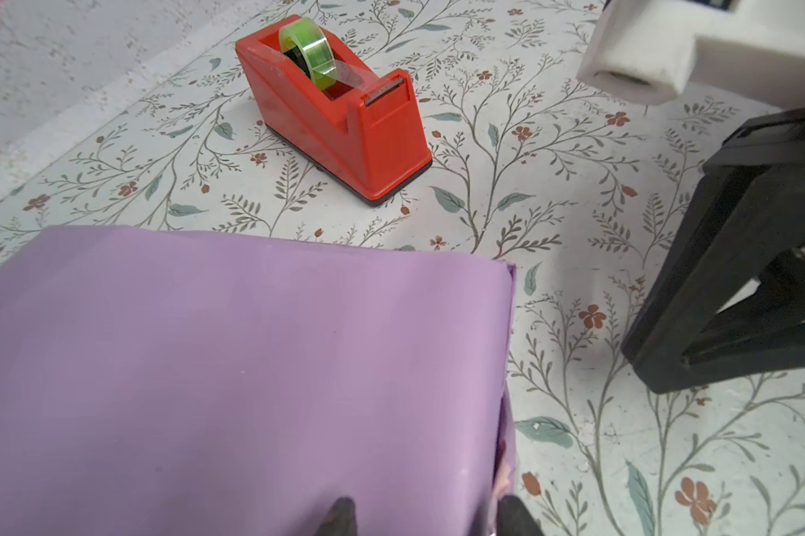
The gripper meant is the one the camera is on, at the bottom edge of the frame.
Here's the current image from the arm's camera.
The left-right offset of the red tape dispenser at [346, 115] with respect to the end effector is 49mm to the left.
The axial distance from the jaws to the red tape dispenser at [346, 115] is 201mm.
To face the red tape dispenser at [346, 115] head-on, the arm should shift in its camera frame up.
